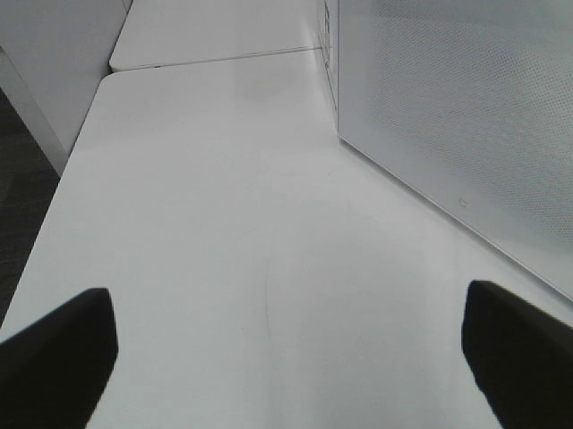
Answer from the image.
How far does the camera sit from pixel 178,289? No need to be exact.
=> about 17 inches
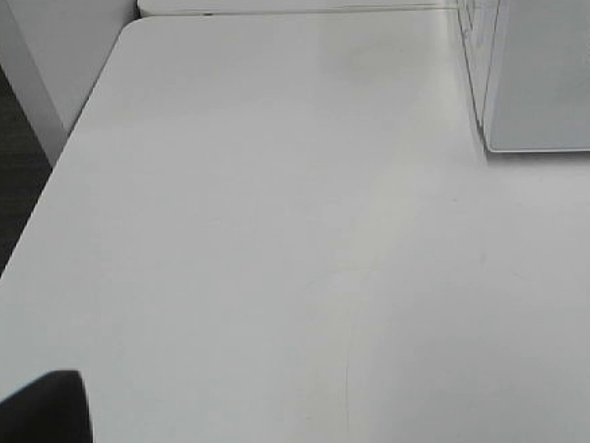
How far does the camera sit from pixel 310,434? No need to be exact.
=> about 15 inches
